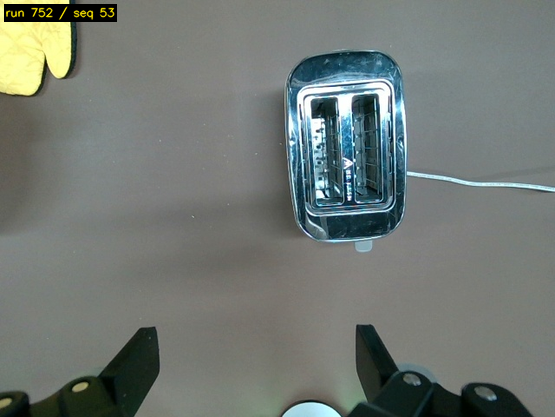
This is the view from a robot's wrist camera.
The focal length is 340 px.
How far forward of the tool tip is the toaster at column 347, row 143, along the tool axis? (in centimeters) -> 28.8 cm
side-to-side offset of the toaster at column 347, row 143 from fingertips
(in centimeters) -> right by 10.2 cm
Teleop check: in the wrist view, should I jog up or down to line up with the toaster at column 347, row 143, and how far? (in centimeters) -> up by 11.3 cm
